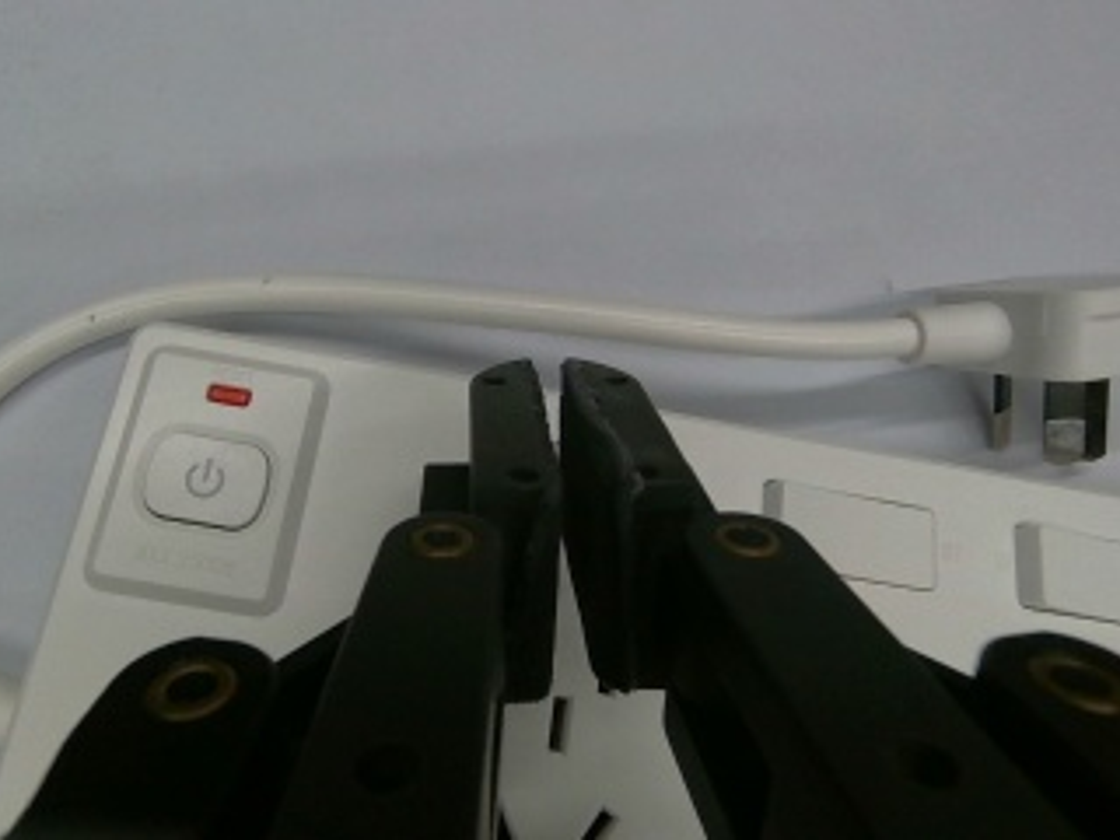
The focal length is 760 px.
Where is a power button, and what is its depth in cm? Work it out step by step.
Pixel: (204, 488)
Opposite edges: (149, 471), (263, 491)
Size in pixels = sqrt((263 - 149)^2 + (491 - 471)^2) = 116 px
True size ≈ 1.7 cm
Distance = focal length * true size / size in pixels = 760 * 1.7 / 116 = 11.1 cm
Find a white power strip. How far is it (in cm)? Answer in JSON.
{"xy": [985, 554], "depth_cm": 12.5}
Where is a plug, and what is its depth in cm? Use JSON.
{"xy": [1100, 323], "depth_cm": 12.9}
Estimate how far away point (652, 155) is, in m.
0.17
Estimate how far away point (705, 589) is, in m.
0.07
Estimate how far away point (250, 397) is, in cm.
11.8
